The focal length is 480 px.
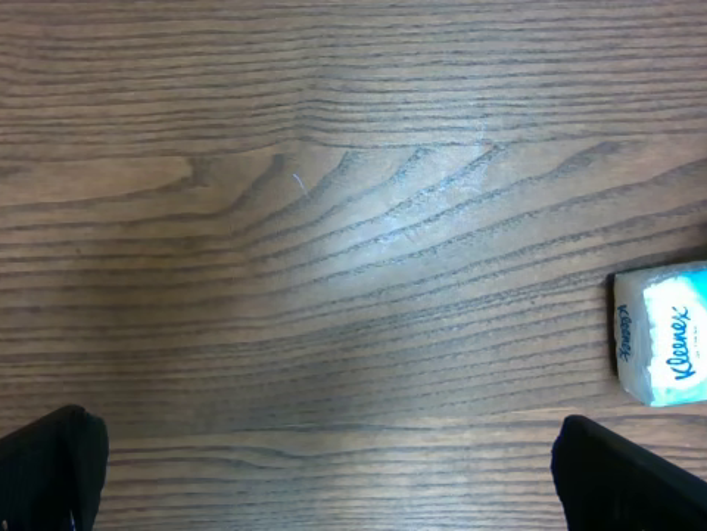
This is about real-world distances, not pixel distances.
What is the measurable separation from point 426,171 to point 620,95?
0.299 feet

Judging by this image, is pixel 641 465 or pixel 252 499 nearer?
pixel 641 465

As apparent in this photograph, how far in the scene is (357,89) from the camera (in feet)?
0.669

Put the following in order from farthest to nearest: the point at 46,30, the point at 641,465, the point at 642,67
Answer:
the point at 642,67 → the point at 46,30 → the point at 641,465

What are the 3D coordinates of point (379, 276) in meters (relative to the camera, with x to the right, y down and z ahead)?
(0.011, 0.005, 0.210)

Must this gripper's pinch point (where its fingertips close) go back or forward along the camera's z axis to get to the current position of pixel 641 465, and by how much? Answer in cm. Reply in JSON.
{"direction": "back", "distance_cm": 2.0}

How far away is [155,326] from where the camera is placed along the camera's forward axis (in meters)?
0.204

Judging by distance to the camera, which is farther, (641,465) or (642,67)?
(642,67)

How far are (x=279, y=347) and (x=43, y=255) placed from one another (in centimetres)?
10.9

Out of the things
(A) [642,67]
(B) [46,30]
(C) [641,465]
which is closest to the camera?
(C) [641,465]

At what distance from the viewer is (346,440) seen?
215 millimetres

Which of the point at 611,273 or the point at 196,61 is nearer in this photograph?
the point at 196,61

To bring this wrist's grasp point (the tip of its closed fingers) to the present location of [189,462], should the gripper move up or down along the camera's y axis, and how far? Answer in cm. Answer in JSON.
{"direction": "down", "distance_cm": 5.4}

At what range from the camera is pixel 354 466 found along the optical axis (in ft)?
0.709

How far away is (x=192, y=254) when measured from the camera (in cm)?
20.3

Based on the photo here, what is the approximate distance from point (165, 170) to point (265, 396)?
10.7 cm

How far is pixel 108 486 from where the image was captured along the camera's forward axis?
207 mm

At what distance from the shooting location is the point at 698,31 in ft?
0.702

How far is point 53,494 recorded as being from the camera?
7.8cm

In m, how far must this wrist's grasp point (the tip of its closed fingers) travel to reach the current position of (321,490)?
0.139

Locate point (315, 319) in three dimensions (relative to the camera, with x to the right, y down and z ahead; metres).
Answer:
(-0.017, 0.024, 0.210)

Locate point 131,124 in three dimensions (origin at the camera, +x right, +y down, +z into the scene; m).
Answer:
(-0.094, -0.060, 0.197)

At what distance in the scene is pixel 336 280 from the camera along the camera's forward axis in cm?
20.9

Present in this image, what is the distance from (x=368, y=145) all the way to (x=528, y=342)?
11.2cm

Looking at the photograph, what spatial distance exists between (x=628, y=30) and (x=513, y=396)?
16.7 cm

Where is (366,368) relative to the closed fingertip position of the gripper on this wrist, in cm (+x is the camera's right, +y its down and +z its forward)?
(1.2, 1.2, 11.8)

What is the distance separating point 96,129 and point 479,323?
0.186 metres
